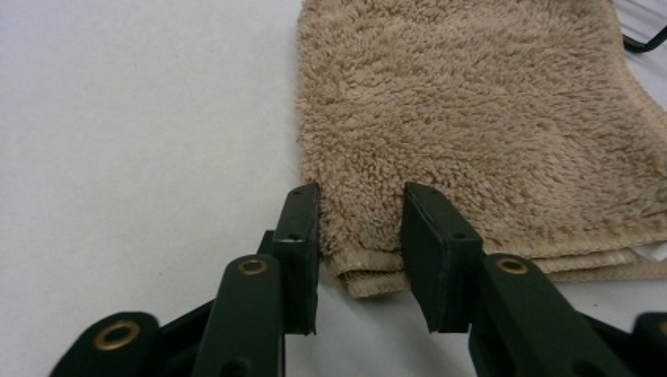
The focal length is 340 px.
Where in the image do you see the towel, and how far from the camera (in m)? (x=472, y=118), 0.104 metres
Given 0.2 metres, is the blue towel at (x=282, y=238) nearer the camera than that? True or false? I'd need a view that shows the blue towel, and this one doesn't.
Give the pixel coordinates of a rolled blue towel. I don't see any rolled blue towel in this image.
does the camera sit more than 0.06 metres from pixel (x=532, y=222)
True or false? True.
